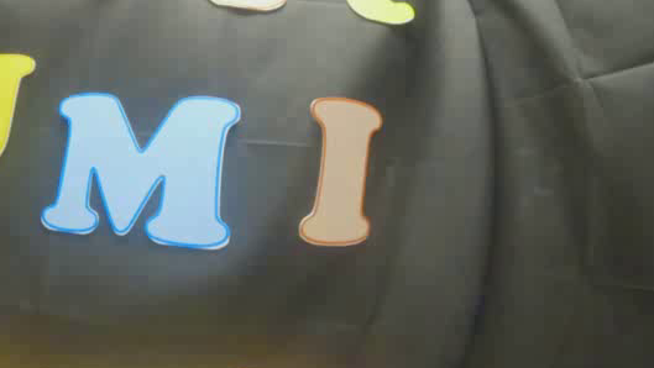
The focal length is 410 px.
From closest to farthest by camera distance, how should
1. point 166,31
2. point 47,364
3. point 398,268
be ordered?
point 47,364, point 166,31, point 398,268

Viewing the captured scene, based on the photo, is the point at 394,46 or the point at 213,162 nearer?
the point at 213,162

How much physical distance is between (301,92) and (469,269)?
558mm

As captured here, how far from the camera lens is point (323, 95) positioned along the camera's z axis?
0.741 meters

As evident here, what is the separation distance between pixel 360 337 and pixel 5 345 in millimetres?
662

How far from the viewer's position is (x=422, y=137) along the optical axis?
816mm

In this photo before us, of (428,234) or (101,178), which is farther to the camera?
(428,234)

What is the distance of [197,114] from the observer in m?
0.645

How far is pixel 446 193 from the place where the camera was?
2.723ft

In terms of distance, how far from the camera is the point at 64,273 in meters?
0.526

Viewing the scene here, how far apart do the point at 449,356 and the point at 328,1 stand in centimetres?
90.0

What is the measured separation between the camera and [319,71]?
2.451 ft

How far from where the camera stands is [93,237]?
55.3cm

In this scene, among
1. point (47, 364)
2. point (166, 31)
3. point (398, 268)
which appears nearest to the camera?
point (47, 364)

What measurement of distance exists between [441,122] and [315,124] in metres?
0.302

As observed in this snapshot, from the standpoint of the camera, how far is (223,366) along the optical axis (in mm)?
615

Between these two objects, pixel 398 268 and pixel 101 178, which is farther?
pixel 398 268

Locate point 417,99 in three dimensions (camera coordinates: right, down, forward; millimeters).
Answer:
(204, -195, 825)

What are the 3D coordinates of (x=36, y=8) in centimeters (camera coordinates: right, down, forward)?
(-52.1, -41.8, 55.8)

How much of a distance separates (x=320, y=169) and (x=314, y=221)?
0.339 ft

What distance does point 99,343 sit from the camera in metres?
0.534

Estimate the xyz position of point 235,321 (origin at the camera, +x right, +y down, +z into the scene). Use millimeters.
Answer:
(-141, 266, 632)

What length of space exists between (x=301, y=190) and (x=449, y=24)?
2.043 feet
